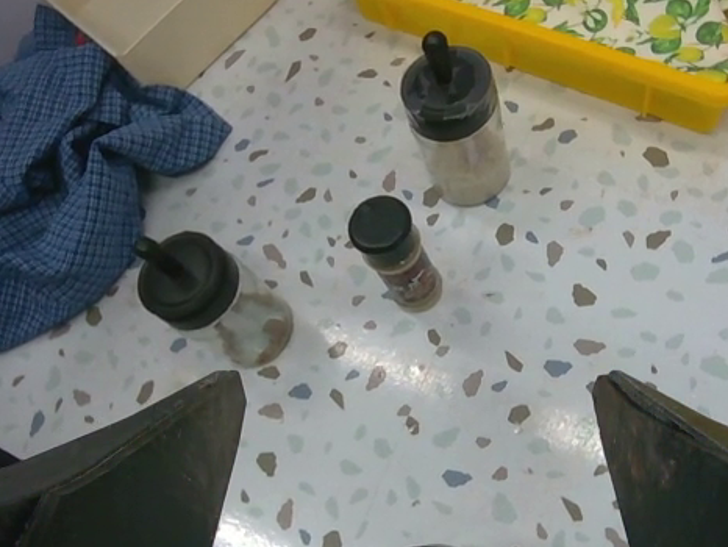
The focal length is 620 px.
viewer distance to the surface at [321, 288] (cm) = 50.0
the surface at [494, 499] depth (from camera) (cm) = 39.1
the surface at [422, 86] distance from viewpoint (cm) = 41.0
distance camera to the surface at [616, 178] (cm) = 46.0
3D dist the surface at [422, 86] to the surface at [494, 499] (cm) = 27.6
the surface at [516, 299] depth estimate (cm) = 44.5
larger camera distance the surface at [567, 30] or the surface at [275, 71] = surface at [275, 71]
